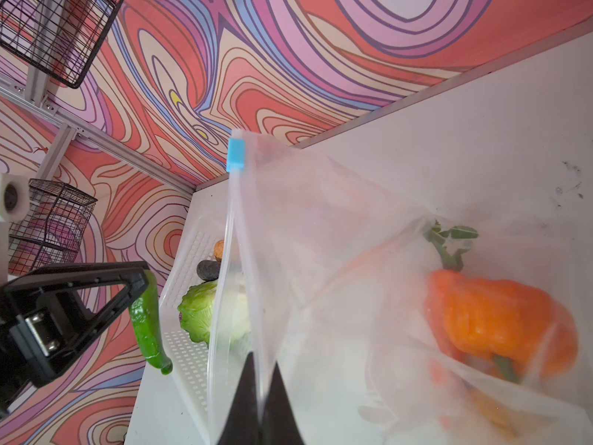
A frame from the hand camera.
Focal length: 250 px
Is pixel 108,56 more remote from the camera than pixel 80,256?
no

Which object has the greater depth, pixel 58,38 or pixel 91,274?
pixel 58,38

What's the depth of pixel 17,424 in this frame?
18.5 inches

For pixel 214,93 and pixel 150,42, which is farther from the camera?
pixel 214,93

